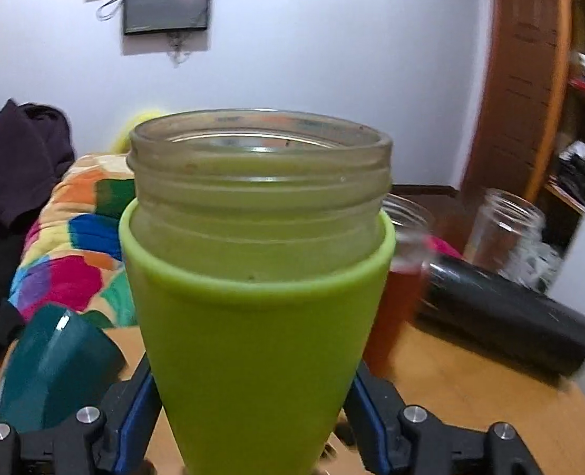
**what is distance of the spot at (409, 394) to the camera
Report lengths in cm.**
21.2 cm.

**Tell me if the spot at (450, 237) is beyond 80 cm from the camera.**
Yep.

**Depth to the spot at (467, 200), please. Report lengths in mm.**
2316 mm.

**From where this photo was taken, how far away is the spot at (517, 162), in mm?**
1806 mm.

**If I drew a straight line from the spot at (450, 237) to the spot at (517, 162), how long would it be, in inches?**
31.1 in.

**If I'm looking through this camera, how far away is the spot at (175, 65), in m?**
1.361 m.

